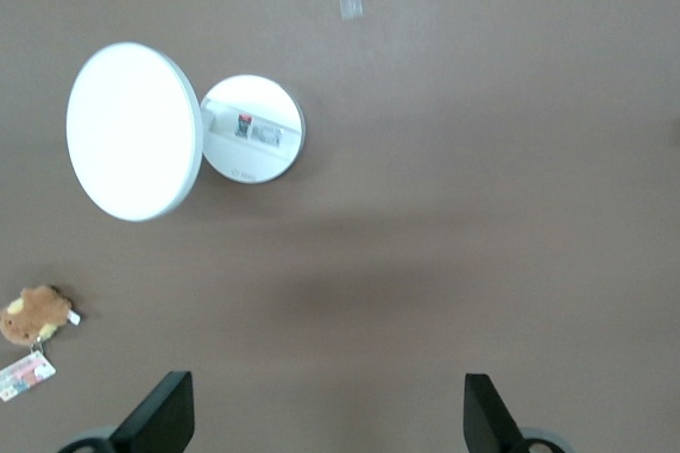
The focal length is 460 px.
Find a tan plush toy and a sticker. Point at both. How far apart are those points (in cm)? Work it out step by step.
Tan plush toy: pixel (35, 316), depth: about 55.8 cm
Sticker: pixel (31, 370), depth: about 59.9 cm
Gap in the image plane: about 8.7 cm
Depth gap = 59.9 - 55.8 = 4.1 cm
Total distance = sqrt(gap in the image plane^2 + depth gap^2) = sqrt(8.7^2 + 4.1^2) = 9.6 cm
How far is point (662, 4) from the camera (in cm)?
51.3
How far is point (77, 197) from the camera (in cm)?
55.5
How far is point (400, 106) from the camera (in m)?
0.535
